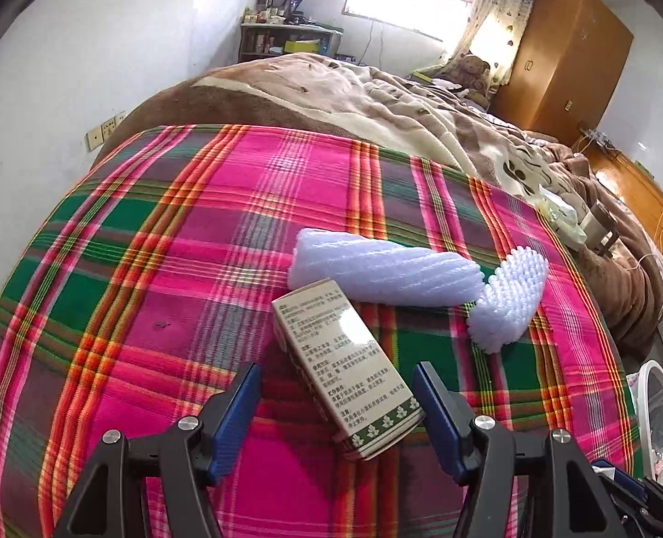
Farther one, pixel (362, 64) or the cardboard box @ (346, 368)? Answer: Pixel (362, 64)
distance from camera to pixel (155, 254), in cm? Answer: 14.9 cm
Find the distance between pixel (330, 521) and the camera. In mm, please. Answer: 80 mm
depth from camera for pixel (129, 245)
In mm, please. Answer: 148 mm
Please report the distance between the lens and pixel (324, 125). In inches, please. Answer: 17.5 in
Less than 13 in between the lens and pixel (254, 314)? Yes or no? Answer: Yes
